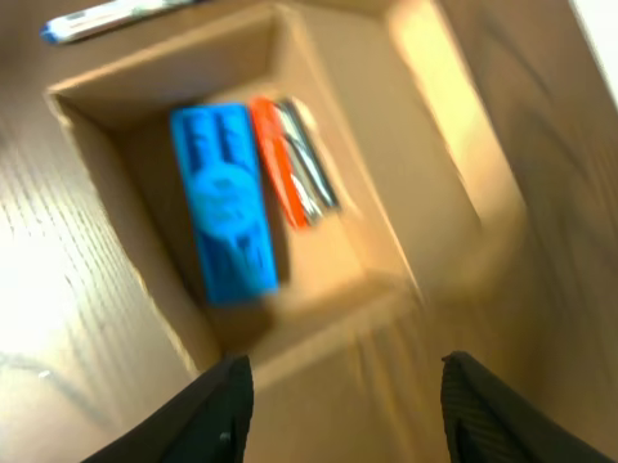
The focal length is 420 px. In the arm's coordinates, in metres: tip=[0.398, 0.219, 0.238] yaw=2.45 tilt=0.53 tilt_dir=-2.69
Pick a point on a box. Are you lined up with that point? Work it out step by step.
Box: pixel (312, 53)
Spot straight below the gripper: (273, 290)
Gap right in the picture ≈ 0.015 m
Gap up in the picture ≈ 0.147 m
Picture right, in the arm's axes = (cos(yaw), sin(yaw)) = (cos(2.45), sin(2.45)) = (-0.770, 0.638)
Picture up, in the arm's axes = (-sin(yaw), cos(yaw)) = (-0.638, -0.770)
Move = gap right × picture right + gap up × picture up = 0.015 × (-0.770, 0.638) + 0.147 × (-0.638, -0.770) = (-0.105, -0.104) m
Target = tip + move = (0.398, 0.219) + (-0.105, -0.104) = (0.293, 0.115) m
Distance to move = √((-0.105)² + (-0.104)²) = 0.148 m
Lined up (within 0.02 m)? 0.148 ≥ 0.02, so no
